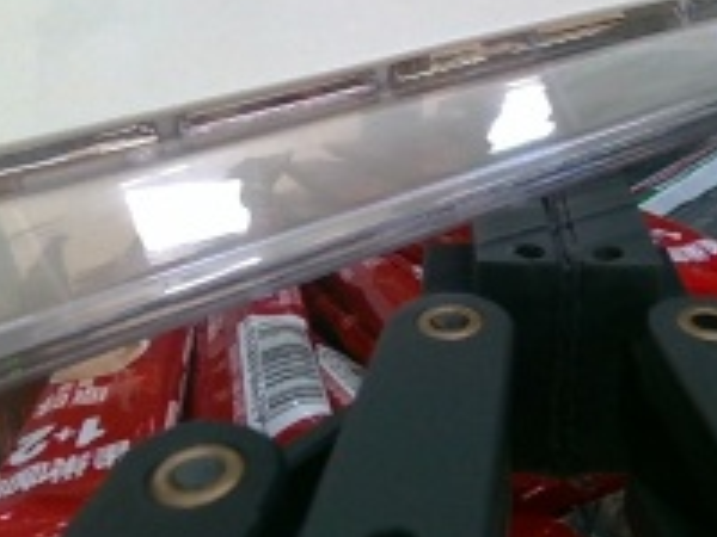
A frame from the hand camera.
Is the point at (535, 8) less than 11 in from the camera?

yep

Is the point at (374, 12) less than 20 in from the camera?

yep

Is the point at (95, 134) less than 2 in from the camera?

nope

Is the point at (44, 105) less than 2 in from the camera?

nope

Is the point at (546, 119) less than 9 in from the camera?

yep

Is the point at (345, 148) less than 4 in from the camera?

nope

